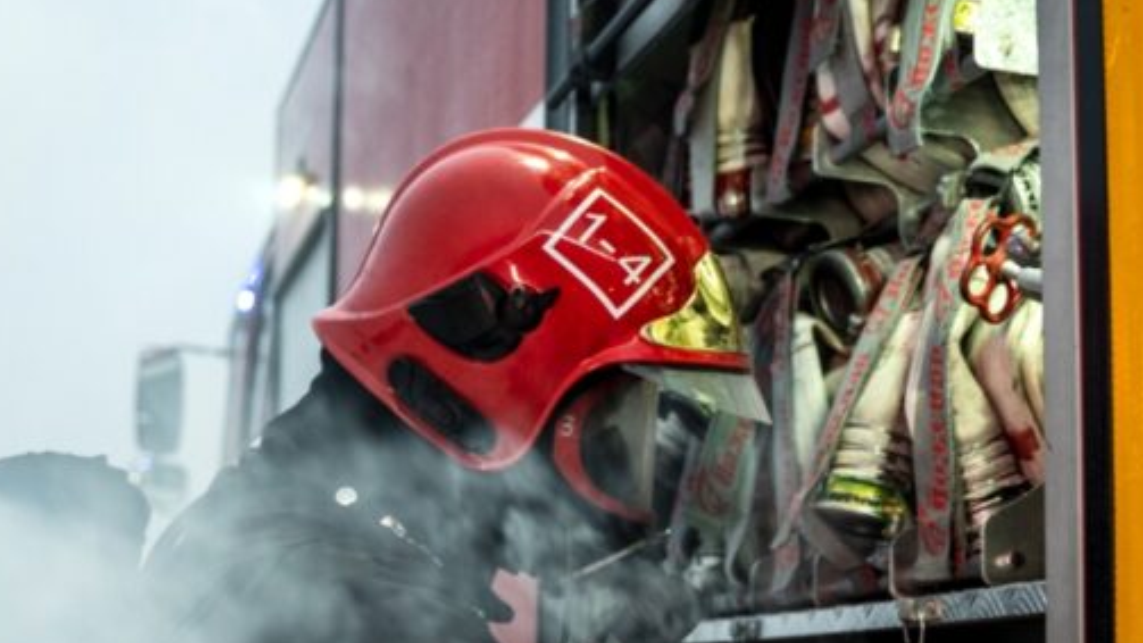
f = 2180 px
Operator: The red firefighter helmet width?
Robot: About 0.28 m
